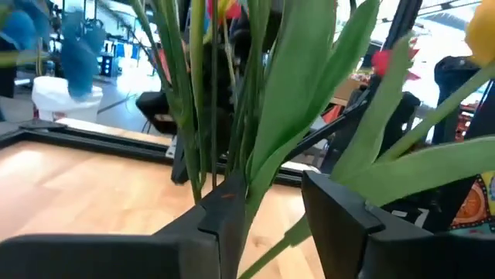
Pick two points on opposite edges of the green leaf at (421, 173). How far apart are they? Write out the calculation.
True size ~ 1.4 cm
Endpoints: (415, 152), (427, 189)
Size in the image = sqrt((427 - 415)**2 + (189 - 152)**2) = 39 px
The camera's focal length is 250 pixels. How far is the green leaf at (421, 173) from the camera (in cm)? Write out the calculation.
Depth = focal length * true size / size in the image = 250 * 1.4 / 39 = 9.0 cm
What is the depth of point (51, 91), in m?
1.801
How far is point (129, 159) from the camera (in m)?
0.536
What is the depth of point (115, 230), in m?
0.333
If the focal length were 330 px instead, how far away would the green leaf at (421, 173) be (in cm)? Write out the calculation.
Depth = focal length * true size / size in the image = 330 * 1.4 / 39 = 11.8 cm
